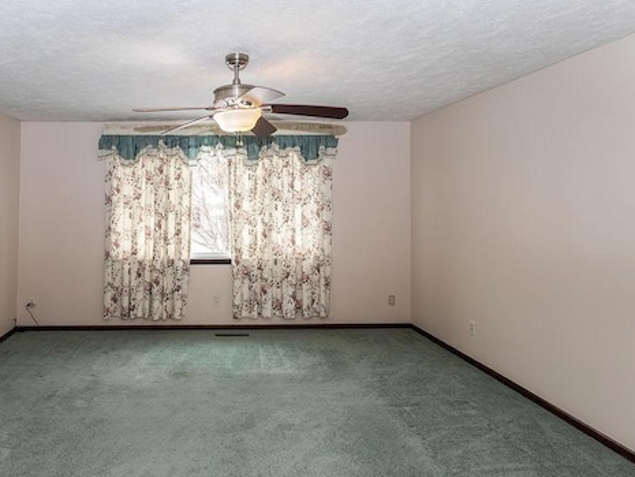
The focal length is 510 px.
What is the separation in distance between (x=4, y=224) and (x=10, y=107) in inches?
49.0

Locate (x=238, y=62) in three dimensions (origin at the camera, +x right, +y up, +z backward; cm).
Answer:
(-51, 112, -328)

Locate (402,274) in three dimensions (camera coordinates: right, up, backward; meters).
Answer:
(0.99, -0.42, -6.10)

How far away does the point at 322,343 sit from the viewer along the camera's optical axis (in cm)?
534

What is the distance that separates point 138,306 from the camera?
5.75 meters

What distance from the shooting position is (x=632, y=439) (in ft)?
9.51

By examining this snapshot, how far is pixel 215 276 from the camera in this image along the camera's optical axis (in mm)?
5899

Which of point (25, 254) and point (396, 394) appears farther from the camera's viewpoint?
point (25, 254)

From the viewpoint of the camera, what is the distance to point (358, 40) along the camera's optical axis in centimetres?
309

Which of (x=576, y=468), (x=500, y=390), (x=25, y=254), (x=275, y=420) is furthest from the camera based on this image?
(x=25, y=254)

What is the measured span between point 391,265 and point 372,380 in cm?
215

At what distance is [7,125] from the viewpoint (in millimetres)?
5276

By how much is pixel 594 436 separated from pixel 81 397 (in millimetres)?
3422

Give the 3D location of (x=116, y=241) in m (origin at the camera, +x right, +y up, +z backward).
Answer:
(-2.26, -0.03, -5.69)

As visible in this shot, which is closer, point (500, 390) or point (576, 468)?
point (576, 468)

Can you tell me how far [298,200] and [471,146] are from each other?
2.05 metres

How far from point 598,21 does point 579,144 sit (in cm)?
81

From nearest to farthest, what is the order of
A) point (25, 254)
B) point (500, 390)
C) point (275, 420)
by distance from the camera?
point (275, 420) → point (500, 390) → point (25, 254)

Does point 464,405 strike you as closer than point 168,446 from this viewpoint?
No

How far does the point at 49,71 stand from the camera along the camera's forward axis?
364 cm

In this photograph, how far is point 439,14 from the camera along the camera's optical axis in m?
2.69

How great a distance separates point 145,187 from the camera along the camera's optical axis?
18.9ft

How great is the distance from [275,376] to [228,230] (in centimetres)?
221
